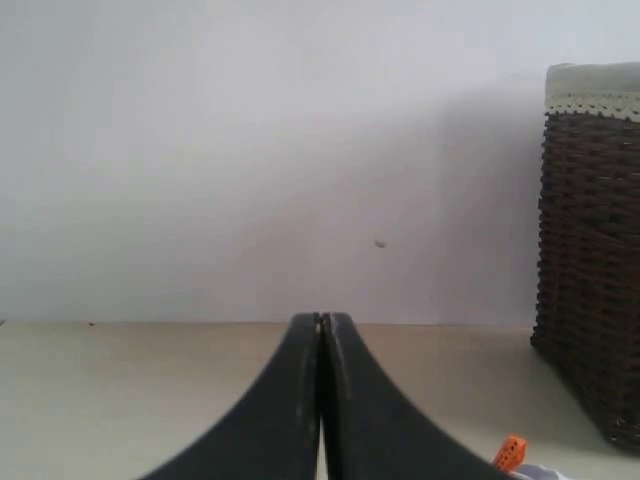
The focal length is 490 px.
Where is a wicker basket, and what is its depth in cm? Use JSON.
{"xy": [592, 260], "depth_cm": 50.6}
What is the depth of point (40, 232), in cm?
67.9
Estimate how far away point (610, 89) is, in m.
0.462
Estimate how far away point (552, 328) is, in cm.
60.7
